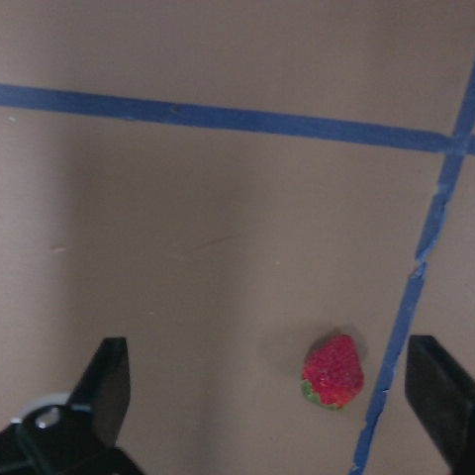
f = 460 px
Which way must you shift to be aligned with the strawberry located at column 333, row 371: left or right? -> right
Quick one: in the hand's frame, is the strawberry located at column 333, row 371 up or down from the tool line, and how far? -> down: 0.047 metres
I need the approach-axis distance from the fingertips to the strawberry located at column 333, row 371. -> 0.073 metres
